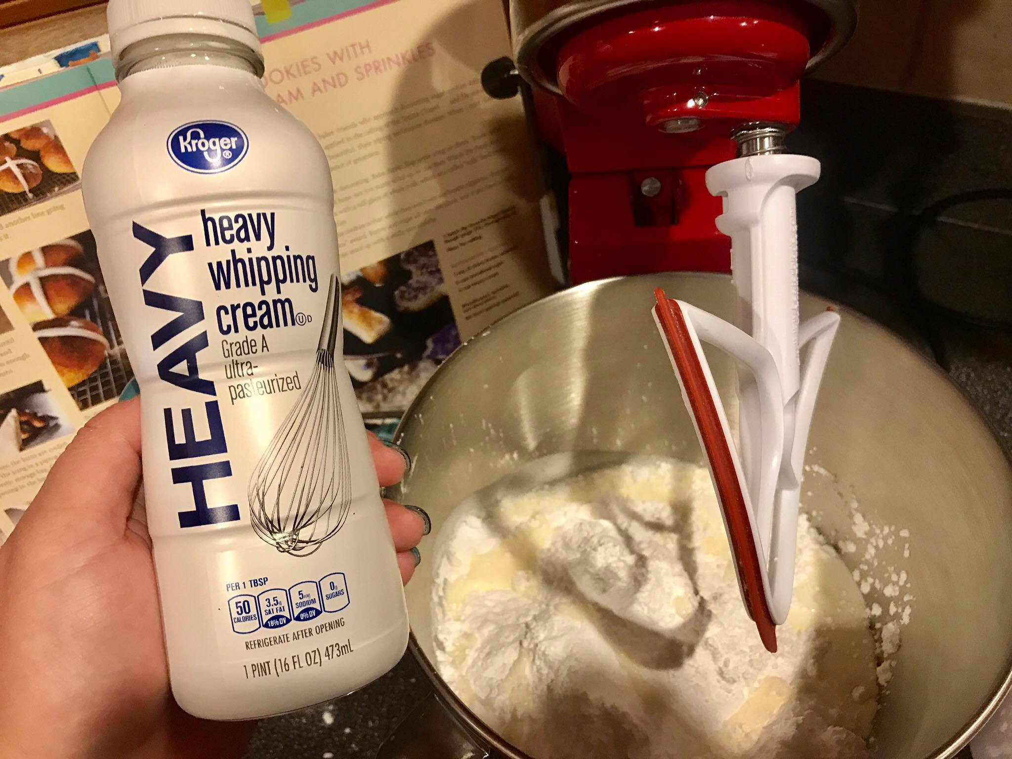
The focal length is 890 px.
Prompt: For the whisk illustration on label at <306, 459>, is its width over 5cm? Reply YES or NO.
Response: NO

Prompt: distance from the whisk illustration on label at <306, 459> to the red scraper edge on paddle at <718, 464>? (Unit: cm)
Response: Somewhere around 12.8cm.

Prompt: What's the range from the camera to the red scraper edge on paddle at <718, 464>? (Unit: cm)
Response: It's about 28.3cm away.

